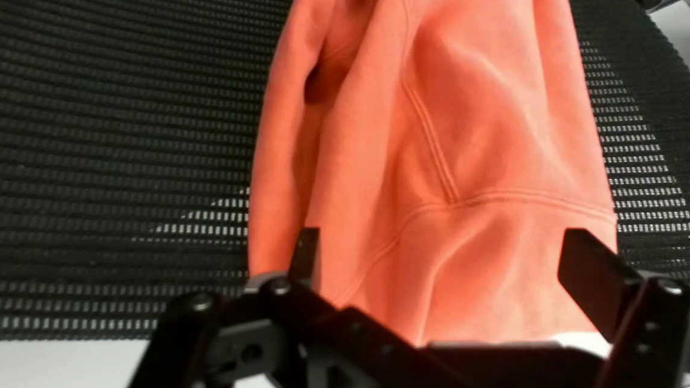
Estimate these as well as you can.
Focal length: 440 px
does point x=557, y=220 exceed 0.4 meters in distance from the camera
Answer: no
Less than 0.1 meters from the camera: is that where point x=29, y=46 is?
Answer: no
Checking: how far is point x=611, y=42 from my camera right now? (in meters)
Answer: 0.349 meters
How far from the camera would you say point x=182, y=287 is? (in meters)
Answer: 0.198 meters
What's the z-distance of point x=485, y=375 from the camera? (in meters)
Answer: 0.086 meters
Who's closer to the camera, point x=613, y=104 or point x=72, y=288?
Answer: point x=72, y=288
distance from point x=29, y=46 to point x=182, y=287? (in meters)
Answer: 0.145 meters
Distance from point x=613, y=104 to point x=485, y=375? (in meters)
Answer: 0.302 meters
